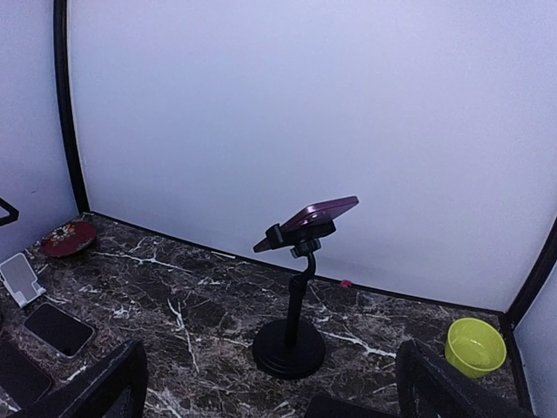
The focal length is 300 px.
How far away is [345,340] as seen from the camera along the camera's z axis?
44.6cm

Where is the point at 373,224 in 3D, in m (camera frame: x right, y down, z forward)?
(0.193, 0.027, 0.533)

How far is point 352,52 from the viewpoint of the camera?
1.393 ft

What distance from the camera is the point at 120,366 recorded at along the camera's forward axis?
0.07m

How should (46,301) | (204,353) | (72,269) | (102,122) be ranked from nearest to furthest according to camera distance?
(204,353), (46,301), (72,269), (102,122)

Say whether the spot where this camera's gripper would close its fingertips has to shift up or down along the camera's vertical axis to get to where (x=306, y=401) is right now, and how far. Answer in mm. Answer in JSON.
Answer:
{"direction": "down", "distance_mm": 209}

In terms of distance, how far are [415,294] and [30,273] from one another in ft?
2.61

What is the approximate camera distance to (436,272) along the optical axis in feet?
1.72

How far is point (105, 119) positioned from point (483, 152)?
829 millimetres

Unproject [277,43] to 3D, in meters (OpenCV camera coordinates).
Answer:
(0.012, -0.284, 0.459)

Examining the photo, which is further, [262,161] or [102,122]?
[102,122]

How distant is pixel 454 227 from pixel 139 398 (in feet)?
1.81

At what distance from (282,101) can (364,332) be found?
1.387ft

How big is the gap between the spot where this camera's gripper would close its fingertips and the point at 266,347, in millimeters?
360

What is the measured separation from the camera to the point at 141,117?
616 mm

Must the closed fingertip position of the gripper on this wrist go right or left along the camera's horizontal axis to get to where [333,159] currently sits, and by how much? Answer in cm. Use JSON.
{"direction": "right", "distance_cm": 11.1}

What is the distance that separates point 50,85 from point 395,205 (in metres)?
0.90

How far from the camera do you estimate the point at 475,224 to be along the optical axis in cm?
46.0

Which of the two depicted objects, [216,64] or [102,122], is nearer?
[216,64]

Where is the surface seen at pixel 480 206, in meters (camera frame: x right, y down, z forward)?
(0.379, -0.006, 0.445)

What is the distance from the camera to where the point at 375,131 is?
46.6 cm

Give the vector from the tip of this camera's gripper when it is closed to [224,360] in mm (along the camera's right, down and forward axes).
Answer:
(-69, 174, 311)

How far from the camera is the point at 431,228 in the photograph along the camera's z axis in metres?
0.50

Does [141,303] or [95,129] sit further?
[95,129]

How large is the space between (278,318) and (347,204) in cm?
28.3

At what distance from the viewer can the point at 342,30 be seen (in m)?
0.41

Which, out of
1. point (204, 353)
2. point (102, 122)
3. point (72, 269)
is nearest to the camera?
point (204, 353)
